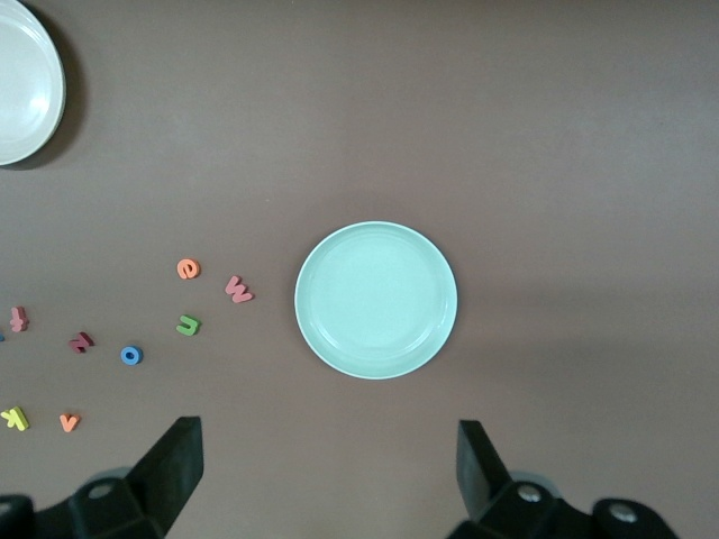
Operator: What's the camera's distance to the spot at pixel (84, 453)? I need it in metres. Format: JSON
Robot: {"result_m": 0.611}
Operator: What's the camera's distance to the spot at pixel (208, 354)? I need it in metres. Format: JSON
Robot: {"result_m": 0.579}
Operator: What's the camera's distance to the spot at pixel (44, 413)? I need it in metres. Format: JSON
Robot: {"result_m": 0.603}
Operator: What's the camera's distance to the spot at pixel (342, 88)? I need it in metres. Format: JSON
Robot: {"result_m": 0.516}
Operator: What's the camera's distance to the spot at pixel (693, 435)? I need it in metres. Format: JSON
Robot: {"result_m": 0.570}
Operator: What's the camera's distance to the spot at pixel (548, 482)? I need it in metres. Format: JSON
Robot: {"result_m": 0.590}
